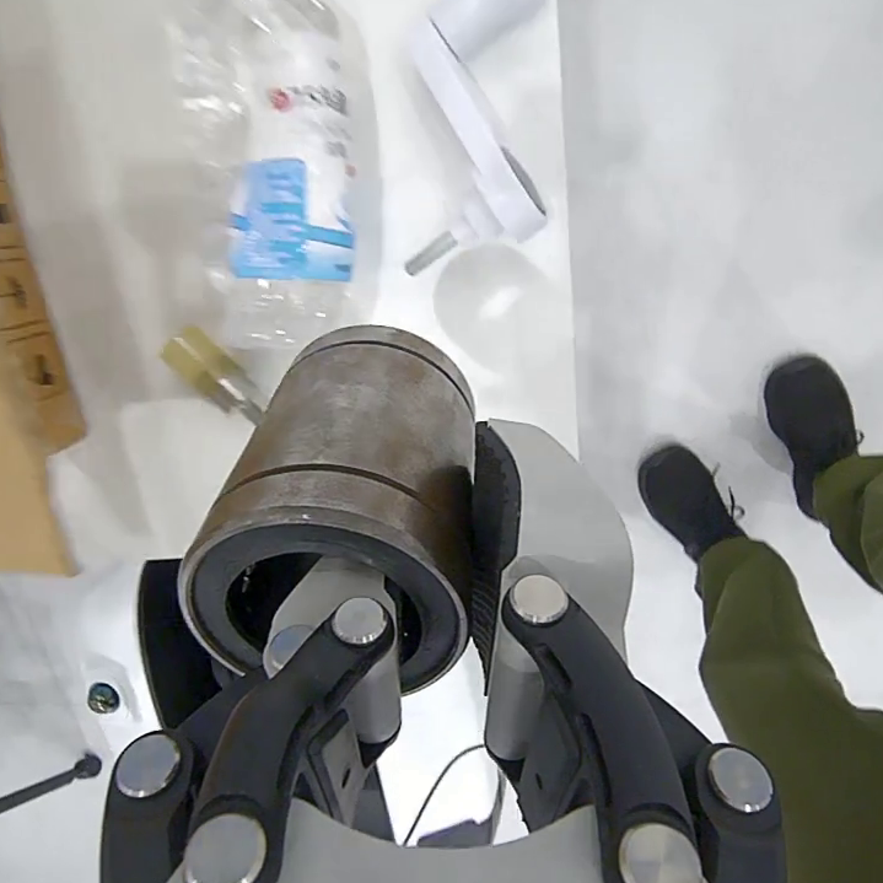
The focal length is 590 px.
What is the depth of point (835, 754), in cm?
50.4
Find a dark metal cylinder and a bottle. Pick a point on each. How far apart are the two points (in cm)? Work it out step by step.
Dark metal cylinder: at (357, 459), depth ≈ 10.4 cm
Bottle: at (270, 81), depth ≈ 22.2 cm
Offset in the image plane ≈ 15.7 cm
Depth offset = 22.2 − 10.4 = 11.8 cm
Straight-line distance = √(offset in the image plane² + depth offset²) = √(15.7² + 11.8²) = 19.6 cm
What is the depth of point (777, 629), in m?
0.698
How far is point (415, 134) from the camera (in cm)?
26.3
